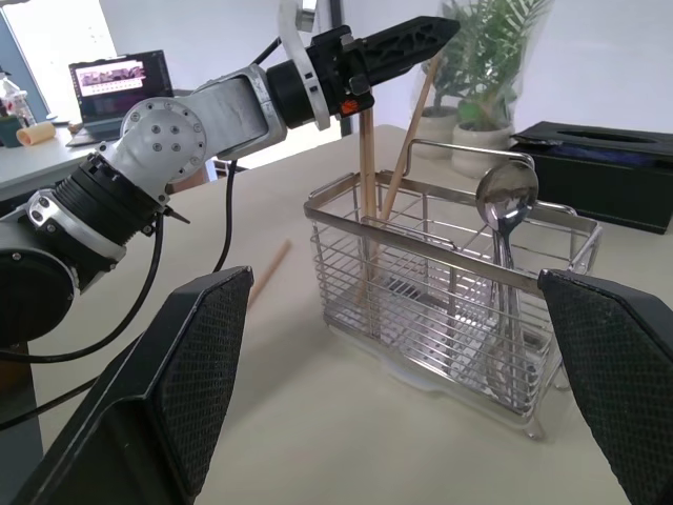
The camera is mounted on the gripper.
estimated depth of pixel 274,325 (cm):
42.0
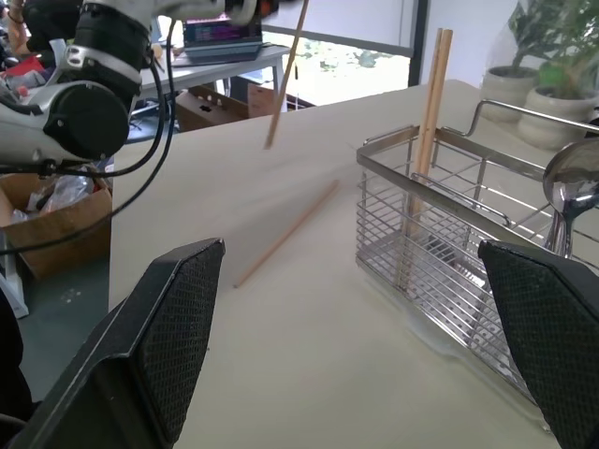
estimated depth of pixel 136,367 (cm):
5.7
